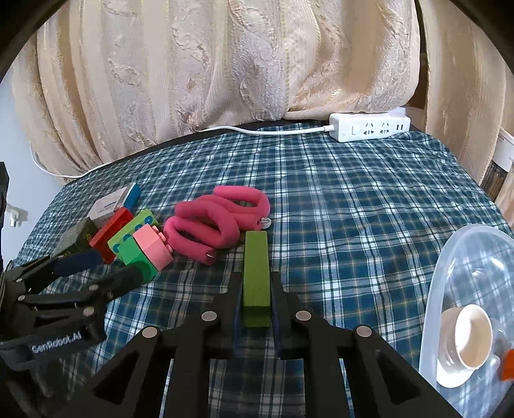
Question: Compute the depth of the lime-green brick at x=145, y=216 in camera coordinates. I need it in cm. Roughly is fine.
Answer: 18

Question: What's nearer the camera in this picture, the slim green block at x=256, y=270 or the blue checked cloth at x=365, y=216?
Answer: slim green block

Question: Can the hand, opened 4 centimetres, get around the slim green block at x=256, y=270?
Answer: Yes.

